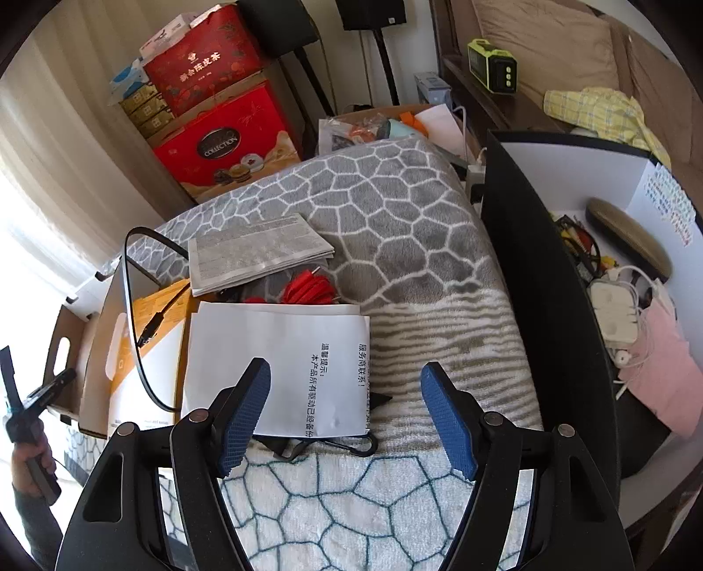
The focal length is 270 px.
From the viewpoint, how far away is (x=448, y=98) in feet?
1.950

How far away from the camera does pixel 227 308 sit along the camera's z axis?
0.153 meters

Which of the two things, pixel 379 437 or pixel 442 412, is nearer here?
pixel 442 412

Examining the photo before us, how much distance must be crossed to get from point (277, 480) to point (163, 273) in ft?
0.863

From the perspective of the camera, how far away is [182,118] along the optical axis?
0.504 meters

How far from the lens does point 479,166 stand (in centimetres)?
39.3

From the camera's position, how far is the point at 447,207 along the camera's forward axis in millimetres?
202

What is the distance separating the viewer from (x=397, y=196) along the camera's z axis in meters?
0.223

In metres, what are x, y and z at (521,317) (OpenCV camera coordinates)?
(0.149, 0.021, 0.193)

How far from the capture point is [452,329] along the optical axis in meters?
0.153

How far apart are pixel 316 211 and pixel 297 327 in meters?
0.130

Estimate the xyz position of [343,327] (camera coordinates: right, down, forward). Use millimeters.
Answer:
(-1, 20, 150)

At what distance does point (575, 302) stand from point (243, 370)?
0.632ft

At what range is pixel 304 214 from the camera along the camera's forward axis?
0.800ft

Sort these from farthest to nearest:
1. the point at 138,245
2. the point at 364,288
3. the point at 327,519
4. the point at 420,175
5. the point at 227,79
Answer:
the point at 227,79
the point at 138,245
the point at 420,175
the point at 364,288
the point at 327,519

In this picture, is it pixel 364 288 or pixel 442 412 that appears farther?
pixel 364 288

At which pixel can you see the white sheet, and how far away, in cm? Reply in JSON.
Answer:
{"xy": [281, 365], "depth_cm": 14.3}

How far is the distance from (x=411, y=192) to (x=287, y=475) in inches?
9.24
